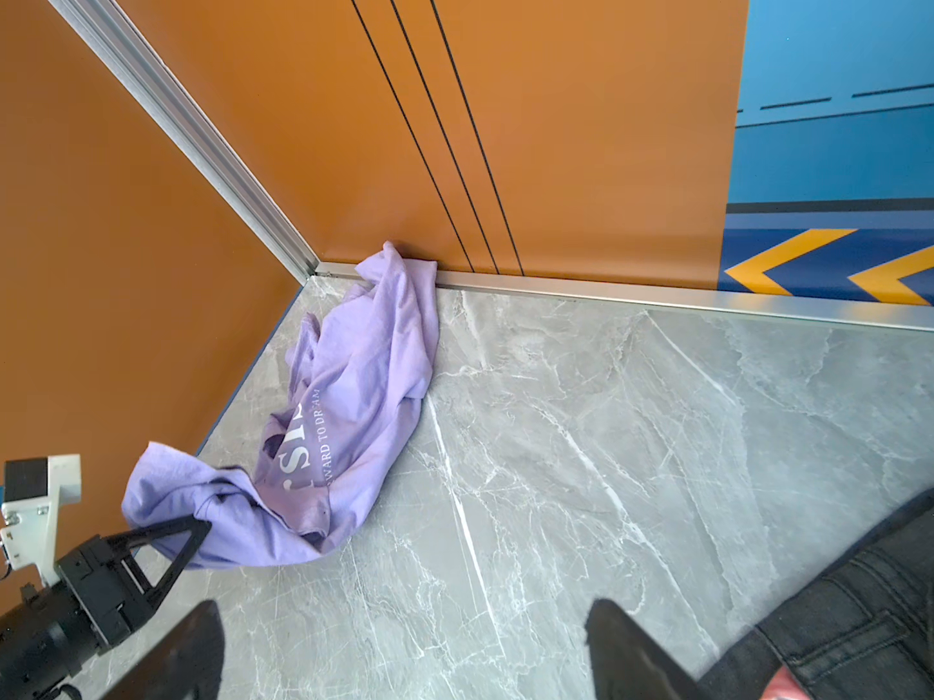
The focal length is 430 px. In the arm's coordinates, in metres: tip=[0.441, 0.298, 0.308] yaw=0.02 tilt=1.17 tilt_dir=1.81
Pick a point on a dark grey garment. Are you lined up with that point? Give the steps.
Dark grey garment: at (905, 637)
Spot straight below the gripper: (590, 690)
Error right in the picture ~ 0.168 m
Error up in the picture ~ 0.017 m
Picture right, in the arm's axes = (cos(yaw), sin(yaw)) = (cos(0.02), sin(0.02)) = (1.000, 0.020)
Picture up, in the arm's axes = (-sin(yaw), cos(yaw)) = (-0.020, 1.000)
Move = error right * picture right + error up * picture up = 0.168 * (1.000, 0.020) + 0.017 * (-0.020, 1.000) = (0.168, 0.020) m
Goal = tip + move = (0.441, 0.298) + (0.168, 0.020) = (0.609, 0.318) m
Distance to move = sqrt(0.168**2 + 0.020**2) = 0.169 m
Lined up (within 0.02 m)? 0.169 >= 0.02, so no
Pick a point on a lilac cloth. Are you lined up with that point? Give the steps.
Lilac cloth: at (326, 473)
Spot straight below the gripper: (590, 690)
Error right in the picture ~ -0.233 m
Error up in the picture ~ 0.195 m
Picture right, in the arm's axes = (cos(yaw), sin(yaw)) = (cos(0.02), sin(0.02)) = (1.000, 0.020)
Picture up, in the arm's axes = (-sin(yaw), cos(yaw)) = (-0.020, 1.000)
Move = error right * picture right + error up * picture up = -0.233 * (1.000, 0.020) + 0.195 * (-0.020, 1.000) = (-0.237, 0.190) m
Goal = tip + move = (0.441, 0.298) + (-0.237, 0.190) = (0.204, 0.488) m
Distance to move = sqrt((-0.237)**2 + 0.190**2) = 0.304 m
Lined up (within 0.02 m)? 0.304 >= 0.02, so no
